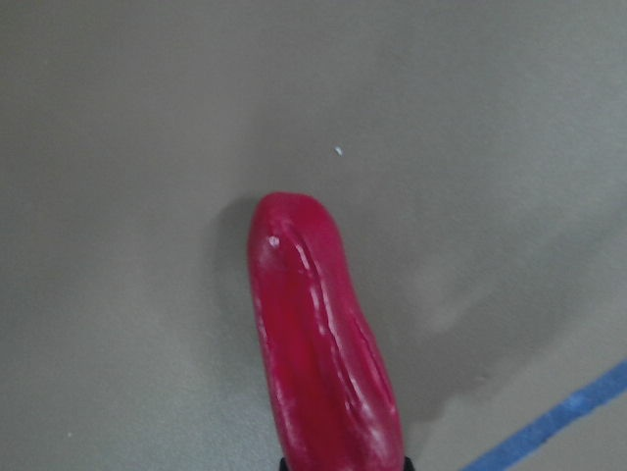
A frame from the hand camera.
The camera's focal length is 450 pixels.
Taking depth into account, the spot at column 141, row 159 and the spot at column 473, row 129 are twelve centimetres apart.
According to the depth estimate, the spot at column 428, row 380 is eighteen centimetres from the camera.
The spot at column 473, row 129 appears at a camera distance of seventeen centimetres.
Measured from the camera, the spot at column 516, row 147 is seventeen centimetres away.
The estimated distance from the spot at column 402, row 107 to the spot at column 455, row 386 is eleven centimetres.
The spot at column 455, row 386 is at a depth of eighteen centimetres.
